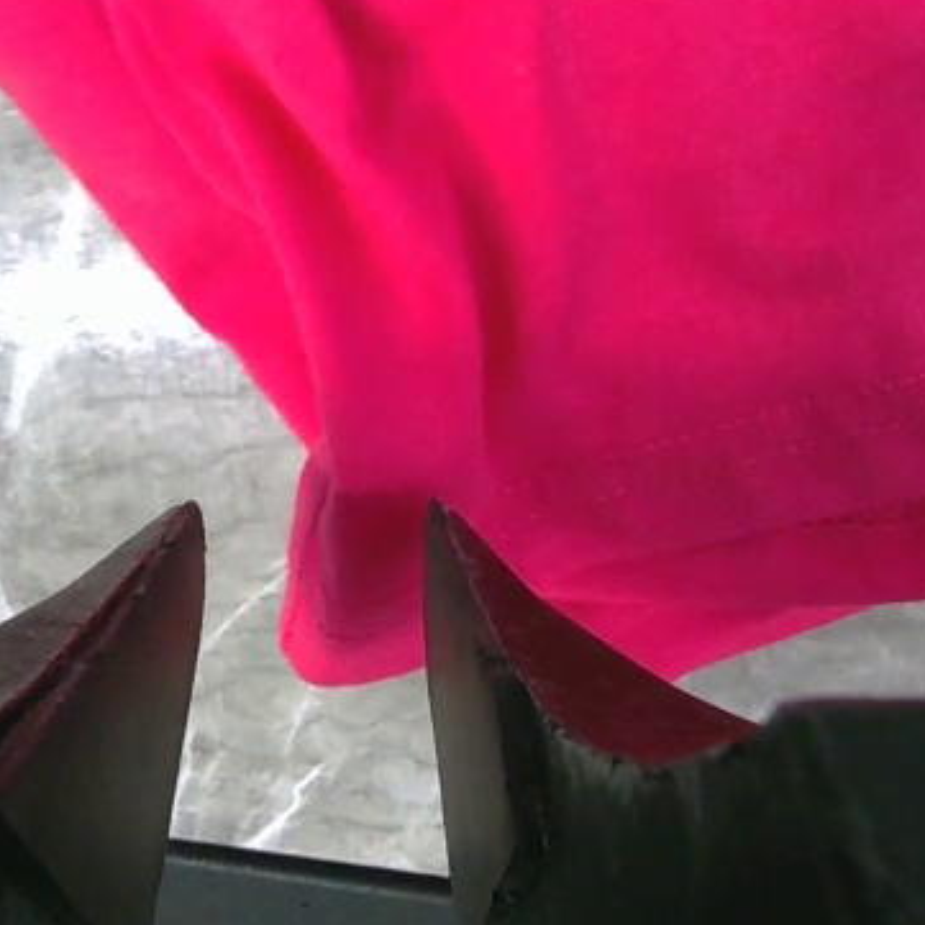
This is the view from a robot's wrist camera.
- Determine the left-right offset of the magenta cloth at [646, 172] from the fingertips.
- Right: 5.1 cm.
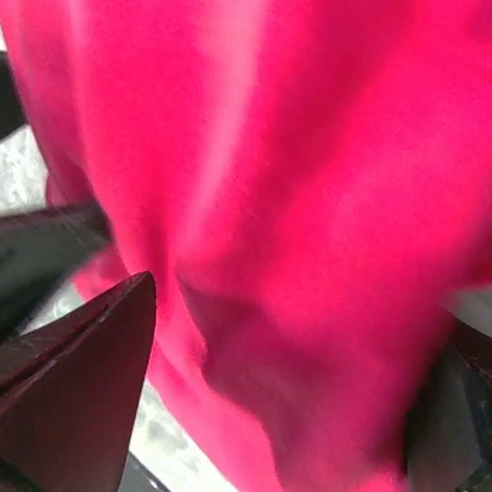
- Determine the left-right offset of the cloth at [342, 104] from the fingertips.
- Right: 1.6 cm.
